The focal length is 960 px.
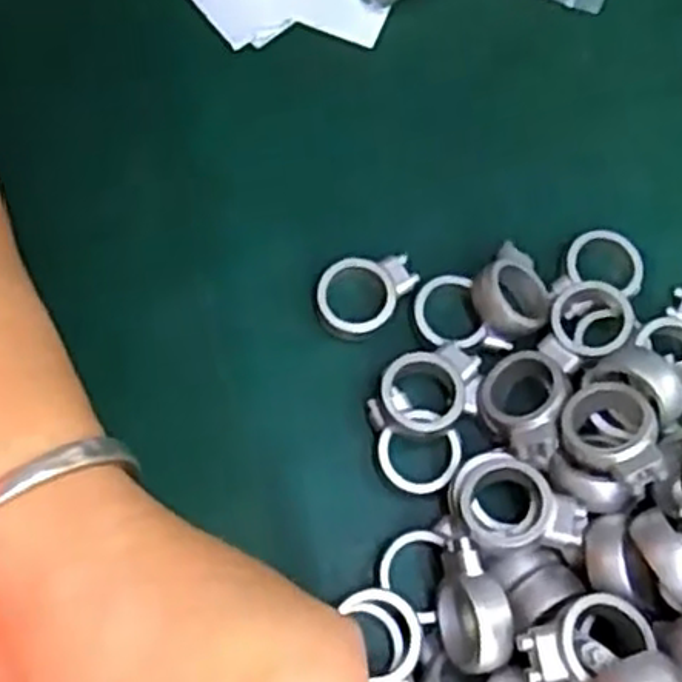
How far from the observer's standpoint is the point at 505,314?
0.999 ft

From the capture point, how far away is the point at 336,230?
0.319 meters

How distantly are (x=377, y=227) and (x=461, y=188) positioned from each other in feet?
0.112

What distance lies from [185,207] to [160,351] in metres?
0.051

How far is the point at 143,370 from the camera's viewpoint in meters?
0.307

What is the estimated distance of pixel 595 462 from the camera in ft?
0.887

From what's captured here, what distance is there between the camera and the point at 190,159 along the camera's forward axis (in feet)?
1.085

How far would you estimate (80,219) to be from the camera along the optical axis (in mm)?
322

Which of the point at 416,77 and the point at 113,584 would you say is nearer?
the point at 113,584

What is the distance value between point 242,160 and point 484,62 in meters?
0.100

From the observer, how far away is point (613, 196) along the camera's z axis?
13.09 inches

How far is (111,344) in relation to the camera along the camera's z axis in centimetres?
30.9

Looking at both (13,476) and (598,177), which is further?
(598,177)

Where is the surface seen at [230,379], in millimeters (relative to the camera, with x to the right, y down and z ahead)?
(-35, 12, 309)

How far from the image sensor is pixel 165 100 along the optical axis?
344 mm

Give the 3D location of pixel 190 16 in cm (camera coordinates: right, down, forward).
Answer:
(-5.8, -12.4, 35.7)

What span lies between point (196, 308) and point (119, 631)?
139 millimetres

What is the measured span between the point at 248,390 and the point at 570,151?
0.143 metres

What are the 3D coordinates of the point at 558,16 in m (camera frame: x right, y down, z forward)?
(0.083, -0.125, 0.357)

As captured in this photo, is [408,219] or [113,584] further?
[408,219]

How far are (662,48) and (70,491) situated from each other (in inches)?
10.65
